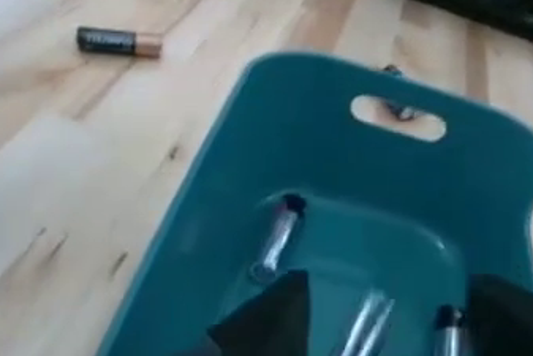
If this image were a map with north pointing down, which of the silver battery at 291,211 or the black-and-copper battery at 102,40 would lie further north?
the silver battery

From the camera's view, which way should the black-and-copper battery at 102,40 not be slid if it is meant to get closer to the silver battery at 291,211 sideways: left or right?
left

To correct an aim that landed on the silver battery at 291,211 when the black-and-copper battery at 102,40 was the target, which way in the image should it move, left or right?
left

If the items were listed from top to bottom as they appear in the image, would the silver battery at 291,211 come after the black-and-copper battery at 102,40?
yes

